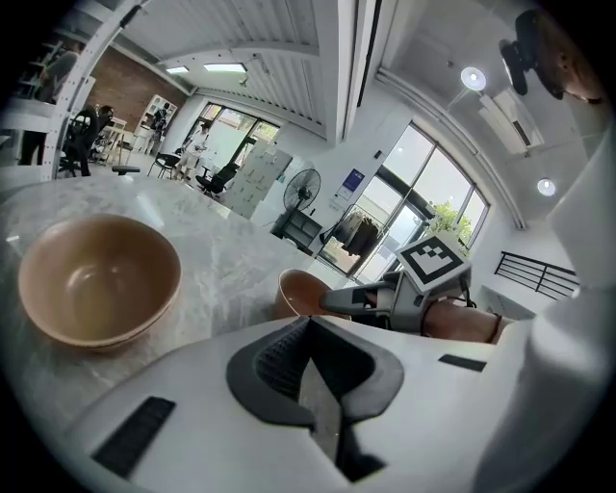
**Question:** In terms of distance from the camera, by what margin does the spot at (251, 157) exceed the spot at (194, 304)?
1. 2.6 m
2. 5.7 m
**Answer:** 1

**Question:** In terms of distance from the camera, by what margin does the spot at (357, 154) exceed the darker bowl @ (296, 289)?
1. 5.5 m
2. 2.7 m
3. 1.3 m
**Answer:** 2

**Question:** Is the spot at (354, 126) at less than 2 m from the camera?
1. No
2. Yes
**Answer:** 1

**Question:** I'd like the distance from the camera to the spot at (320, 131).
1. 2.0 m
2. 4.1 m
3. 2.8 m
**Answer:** 3

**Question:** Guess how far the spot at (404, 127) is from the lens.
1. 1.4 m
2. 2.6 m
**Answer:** 2

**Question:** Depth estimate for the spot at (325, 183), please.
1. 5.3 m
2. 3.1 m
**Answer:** 2

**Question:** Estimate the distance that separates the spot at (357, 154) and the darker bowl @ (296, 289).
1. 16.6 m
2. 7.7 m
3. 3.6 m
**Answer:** 3

